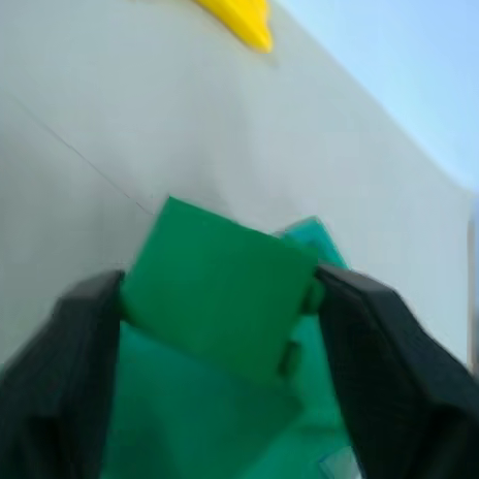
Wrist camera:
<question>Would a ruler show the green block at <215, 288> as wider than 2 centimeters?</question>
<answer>yes</answer>
